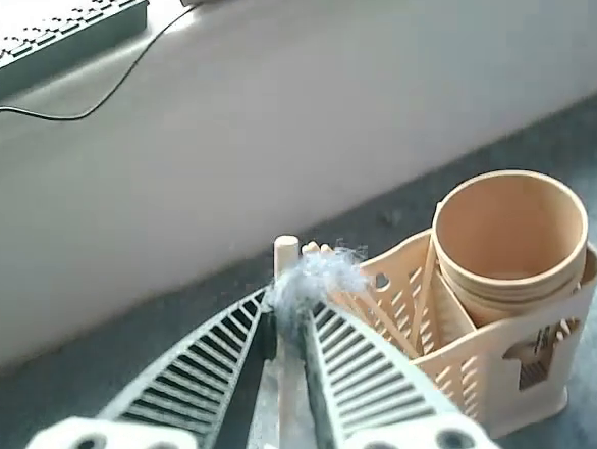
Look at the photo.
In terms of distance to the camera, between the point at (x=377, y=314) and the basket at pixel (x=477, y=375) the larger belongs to the point at (x=377, y=314).
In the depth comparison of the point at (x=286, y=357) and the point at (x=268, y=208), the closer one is the point at (x=286, y=357).
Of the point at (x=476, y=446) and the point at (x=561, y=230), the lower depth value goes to the point at (x=476, y=446).
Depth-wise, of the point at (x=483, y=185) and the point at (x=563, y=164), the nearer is the point at (x=483, y=185).
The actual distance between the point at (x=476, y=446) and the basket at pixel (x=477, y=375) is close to 8.5 inches.
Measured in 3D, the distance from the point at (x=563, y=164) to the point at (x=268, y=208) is 13.1 inches.
